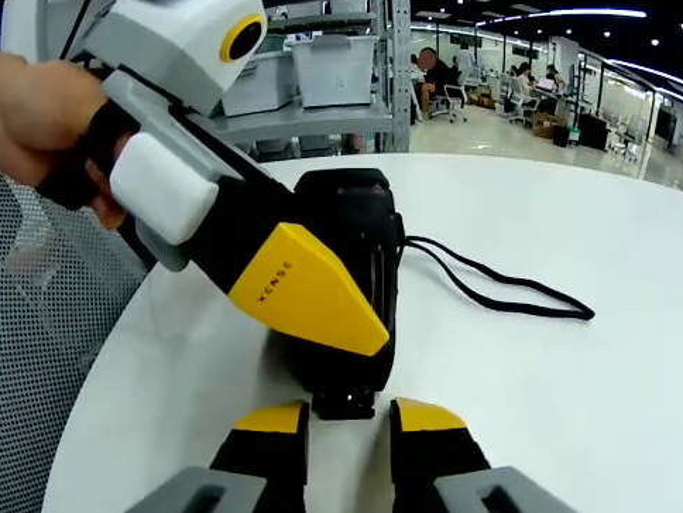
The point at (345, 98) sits 935 millimetres from the camera.
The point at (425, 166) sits 359 millimetres from the camera.
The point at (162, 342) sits 160 millimetres from the camera.
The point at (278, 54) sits 912 millimetres from the camera.
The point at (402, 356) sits 147 millimetres from the camera.
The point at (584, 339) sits 134 millimetres from the camera.
